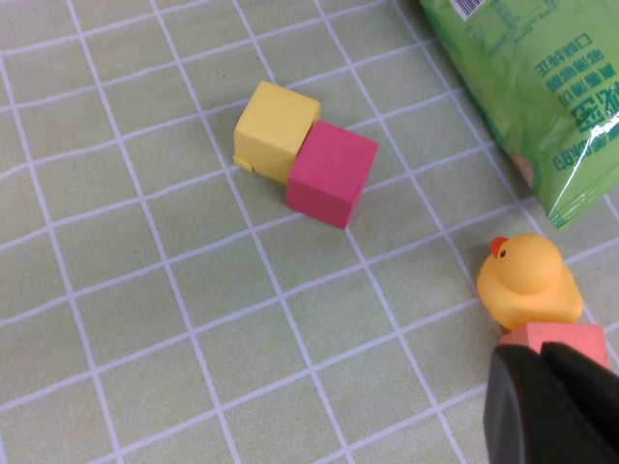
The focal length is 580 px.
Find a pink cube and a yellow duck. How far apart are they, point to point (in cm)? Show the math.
Pink cube: pixel (332, 168), depth: about 30.0 cm
Yellow duck: pixel (525, 280), depth: about 28.1 cm
Difference across the image: about 10.7 cm
Depth difference = 30.0 - 28.1 = 1.9 cm
Distance = sqrt(difference across the image^2 + depth difference^2) = sqrt(10.7^2 + 1.9^2) = 10.9 cm
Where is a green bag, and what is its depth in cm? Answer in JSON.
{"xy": [536, 62], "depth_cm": 31.3}
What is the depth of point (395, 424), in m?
0.288
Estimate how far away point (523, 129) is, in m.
0.326
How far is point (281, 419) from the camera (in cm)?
28.6
